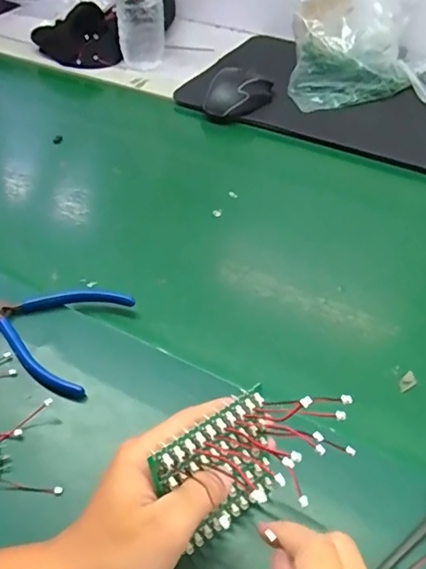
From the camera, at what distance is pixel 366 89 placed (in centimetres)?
76.0

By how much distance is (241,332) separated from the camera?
0.64 metres

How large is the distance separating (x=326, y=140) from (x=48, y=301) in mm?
423

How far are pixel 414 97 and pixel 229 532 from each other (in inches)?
27.14

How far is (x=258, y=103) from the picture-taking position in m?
0.74

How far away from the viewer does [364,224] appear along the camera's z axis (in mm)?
604

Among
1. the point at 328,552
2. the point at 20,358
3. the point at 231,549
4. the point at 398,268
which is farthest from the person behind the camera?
the point at 398,268

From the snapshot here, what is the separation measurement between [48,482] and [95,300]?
16.4 centimetres

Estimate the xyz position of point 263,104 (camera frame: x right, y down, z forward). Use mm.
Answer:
(73, -261, 754)

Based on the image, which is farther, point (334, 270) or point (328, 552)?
point (334, 270)

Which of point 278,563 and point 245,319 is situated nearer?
point 278,563

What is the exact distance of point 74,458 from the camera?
0.37m

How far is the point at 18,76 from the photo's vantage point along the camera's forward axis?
35.83 inches

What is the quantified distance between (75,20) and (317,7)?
38.7cm

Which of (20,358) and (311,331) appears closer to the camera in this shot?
(20,358)

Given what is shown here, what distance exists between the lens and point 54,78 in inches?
34.33

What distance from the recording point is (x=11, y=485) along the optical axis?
1.157ft

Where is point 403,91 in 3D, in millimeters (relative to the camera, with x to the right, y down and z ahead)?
(286, -289, 787)

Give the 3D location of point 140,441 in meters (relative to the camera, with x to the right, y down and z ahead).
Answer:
(-0.041, 0.089, 0.286)

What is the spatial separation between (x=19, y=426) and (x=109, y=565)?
0.16m

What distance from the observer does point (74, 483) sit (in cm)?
35.6

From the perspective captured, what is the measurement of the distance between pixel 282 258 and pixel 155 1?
18.10 inches

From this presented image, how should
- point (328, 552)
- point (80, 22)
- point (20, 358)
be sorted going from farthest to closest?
point (80, 22) > point (20, 358) > point (328, 552)
